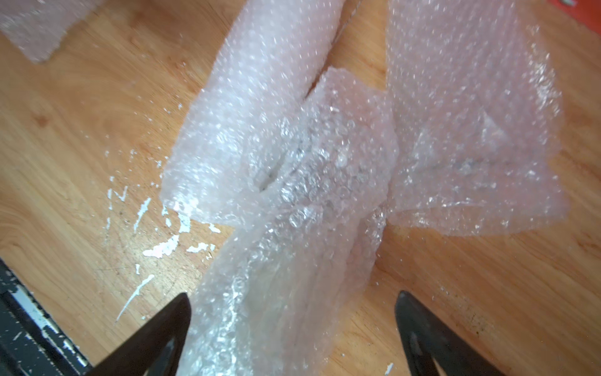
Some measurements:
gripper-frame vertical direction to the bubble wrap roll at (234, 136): Up.
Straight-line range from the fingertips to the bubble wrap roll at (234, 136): 12 cm.
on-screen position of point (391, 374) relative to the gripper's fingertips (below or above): Below.
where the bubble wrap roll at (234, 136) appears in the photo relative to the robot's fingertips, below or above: Above.
